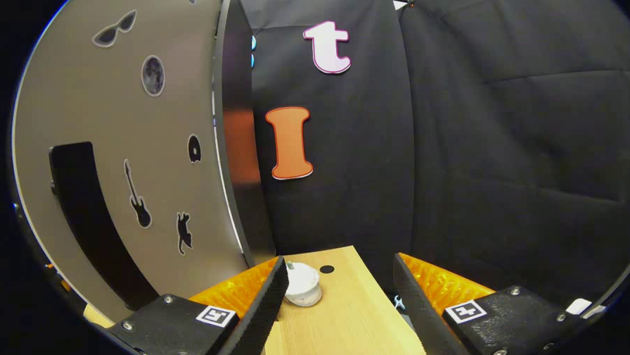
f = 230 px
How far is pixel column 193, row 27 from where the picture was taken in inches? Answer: 9.6 inches
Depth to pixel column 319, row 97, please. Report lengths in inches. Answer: 35.1 inches
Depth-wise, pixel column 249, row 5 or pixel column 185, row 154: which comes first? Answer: pixel column 185, row 154
